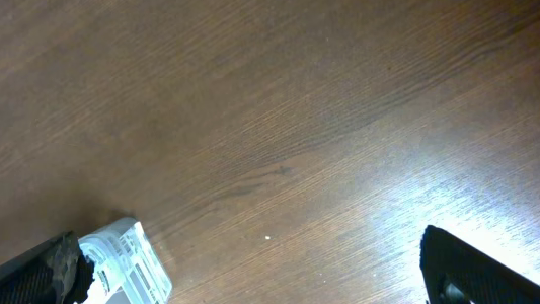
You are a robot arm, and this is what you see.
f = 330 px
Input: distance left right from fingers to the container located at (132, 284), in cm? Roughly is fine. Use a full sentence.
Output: For the fingers to line up with the container, the hand should shift 11 centimeters to the left.
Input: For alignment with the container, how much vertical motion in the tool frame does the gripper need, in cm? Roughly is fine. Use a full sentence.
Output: On the wrist cam picture, the container is away from where the fingers aim, vertically, by 20 centimeters down.
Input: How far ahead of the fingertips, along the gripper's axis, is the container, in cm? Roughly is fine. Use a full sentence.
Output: Moving straight along its axis, the tool tip reaches the level of the container after 16 centimeters.
